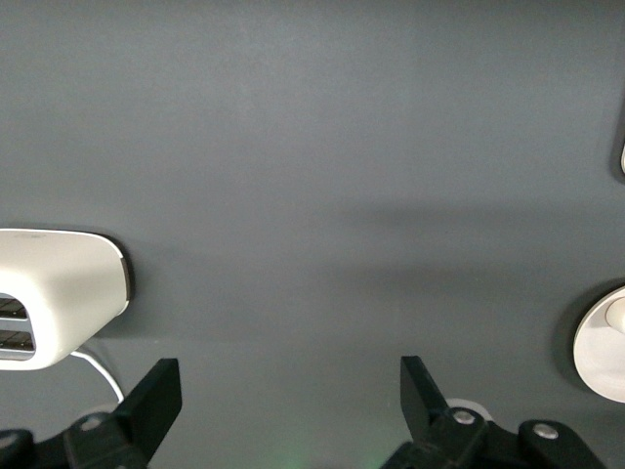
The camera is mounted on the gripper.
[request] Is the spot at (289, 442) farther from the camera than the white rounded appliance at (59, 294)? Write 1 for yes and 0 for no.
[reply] 1
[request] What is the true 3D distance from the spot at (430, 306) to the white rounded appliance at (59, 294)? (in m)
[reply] 0.471
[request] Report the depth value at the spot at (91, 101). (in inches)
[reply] 19.4
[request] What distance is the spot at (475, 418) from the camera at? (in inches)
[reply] 4.1
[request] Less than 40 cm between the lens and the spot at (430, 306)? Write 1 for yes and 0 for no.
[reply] 0
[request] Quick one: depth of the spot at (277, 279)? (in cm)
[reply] 55.1
